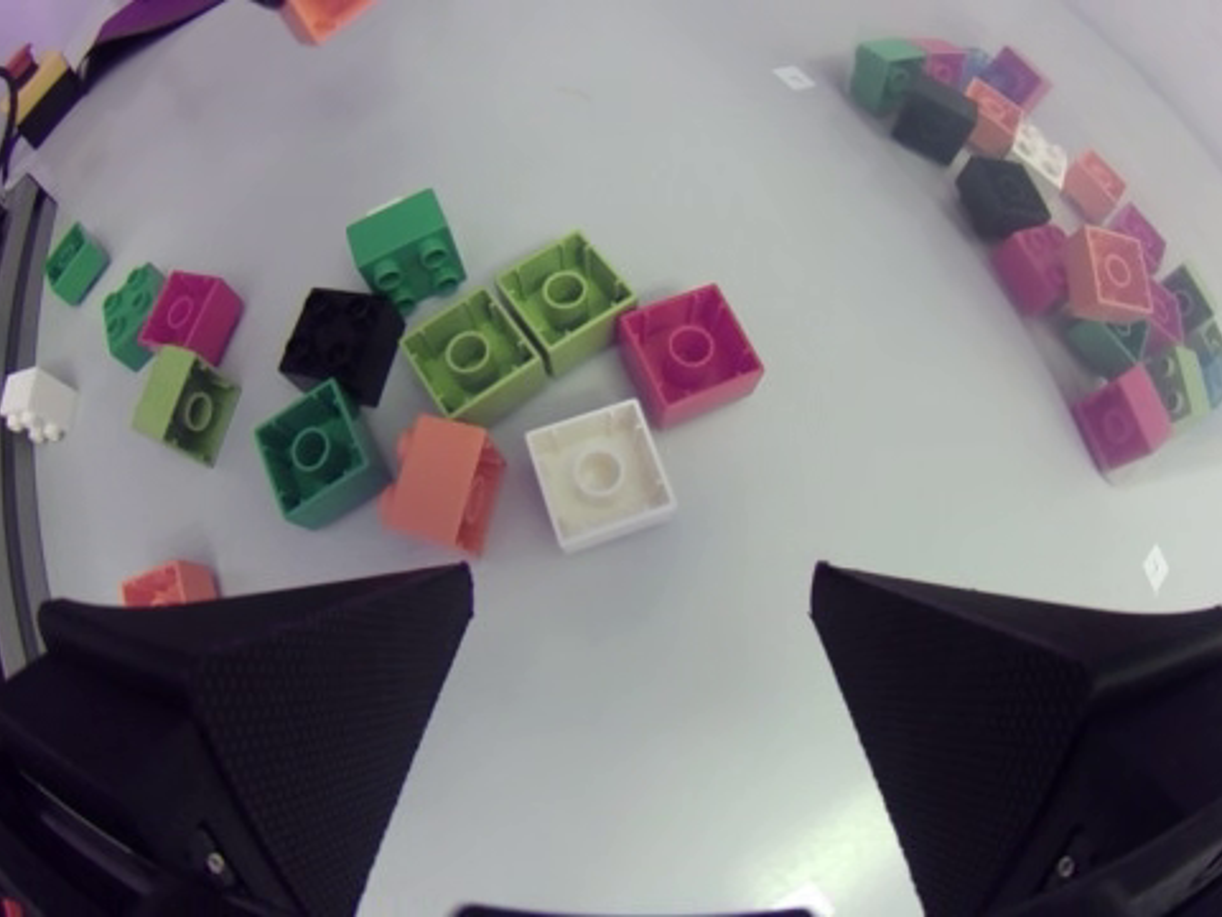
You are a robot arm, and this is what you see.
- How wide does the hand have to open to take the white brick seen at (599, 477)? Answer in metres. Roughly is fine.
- 0.03 metres
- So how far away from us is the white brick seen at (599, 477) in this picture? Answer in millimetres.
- 151 millimetres
